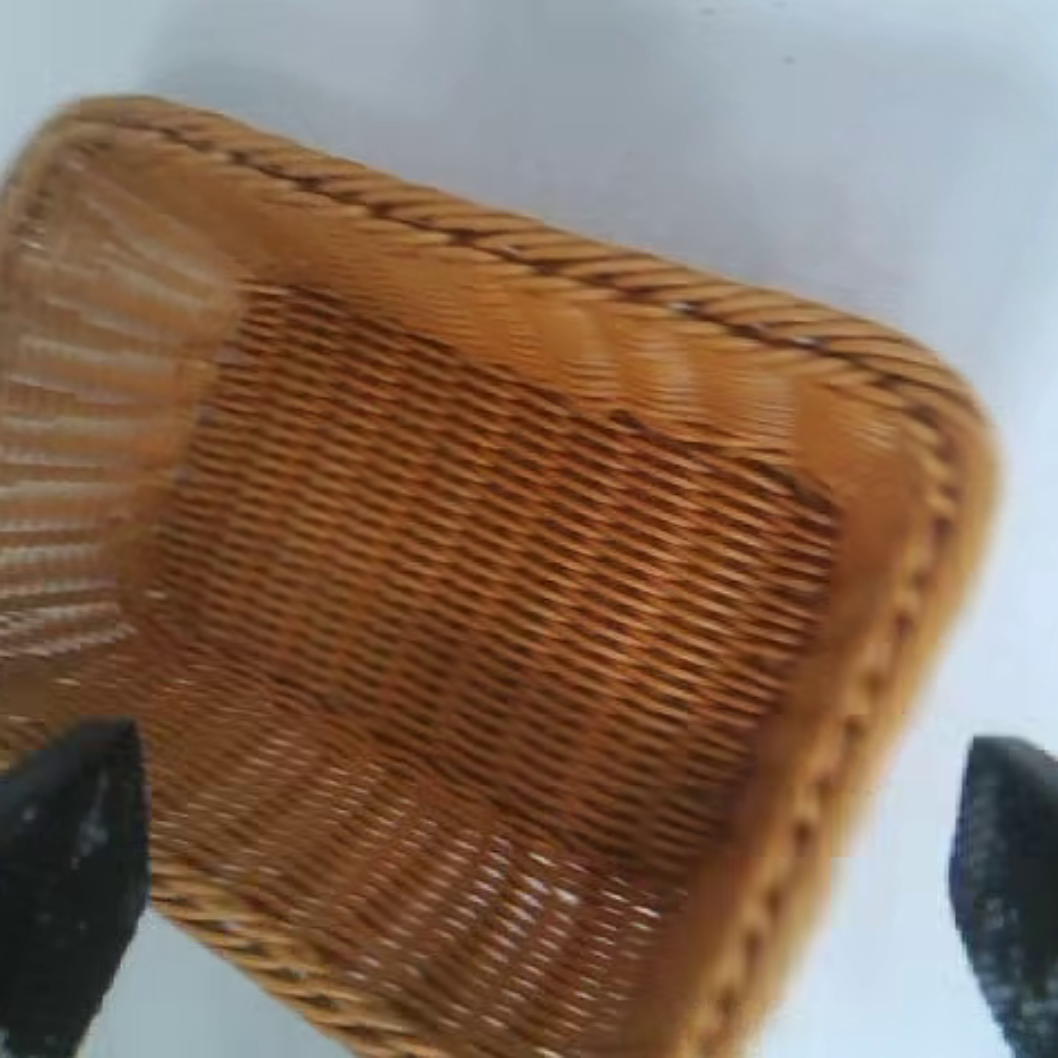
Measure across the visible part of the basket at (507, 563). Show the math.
Actual size ≈ 18.4 cm
Edge pixels: (262, 984), (543, 227)
Size in pixels = sqrt((543 - 262)^2 + (984 - 227)^2) = 807 px
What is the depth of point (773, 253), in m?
0.31
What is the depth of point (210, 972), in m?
0.36
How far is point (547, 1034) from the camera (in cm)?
26.4
